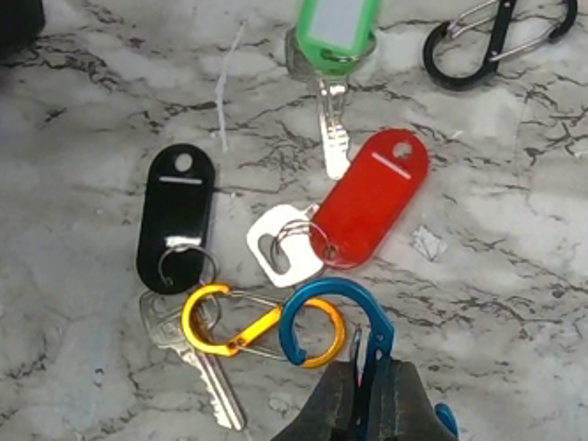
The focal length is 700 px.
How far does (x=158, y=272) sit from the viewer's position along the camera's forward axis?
0.23 m

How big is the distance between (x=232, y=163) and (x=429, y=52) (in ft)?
0.23

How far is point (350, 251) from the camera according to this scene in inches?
8.45

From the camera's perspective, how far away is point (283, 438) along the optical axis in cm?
9.8

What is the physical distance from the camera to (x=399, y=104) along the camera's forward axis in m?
0.22

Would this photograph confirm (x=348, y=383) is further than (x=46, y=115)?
No

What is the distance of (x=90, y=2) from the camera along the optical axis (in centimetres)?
25.0

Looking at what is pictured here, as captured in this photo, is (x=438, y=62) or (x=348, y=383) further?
(x=438, y=62)

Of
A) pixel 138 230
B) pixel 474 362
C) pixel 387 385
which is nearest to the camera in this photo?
pixel 387 385

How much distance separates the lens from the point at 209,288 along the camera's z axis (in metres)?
0.22

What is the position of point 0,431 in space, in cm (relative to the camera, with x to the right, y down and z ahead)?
(-9.6, 7.0, 23.9)

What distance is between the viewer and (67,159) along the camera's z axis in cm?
24.5

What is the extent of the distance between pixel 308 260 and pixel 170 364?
0.184 ft

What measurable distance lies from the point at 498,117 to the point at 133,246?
124 mm

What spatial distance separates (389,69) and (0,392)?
0.17 m

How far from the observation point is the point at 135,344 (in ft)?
0.76

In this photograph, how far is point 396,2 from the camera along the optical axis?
227 millimetres

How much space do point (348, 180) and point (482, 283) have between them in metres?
0.05

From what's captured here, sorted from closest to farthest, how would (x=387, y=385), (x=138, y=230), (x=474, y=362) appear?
1. (x=387, y=385)
2. (x=474, y=362)
3. (x=138, y=230)

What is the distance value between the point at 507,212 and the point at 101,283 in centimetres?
13.3

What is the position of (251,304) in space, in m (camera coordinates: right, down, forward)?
(-0.013, 0.027, 0.225)

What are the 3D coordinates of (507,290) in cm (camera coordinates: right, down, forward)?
(6.6, 2.1, 20.8)

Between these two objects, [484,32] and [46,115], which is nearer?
[484,32]
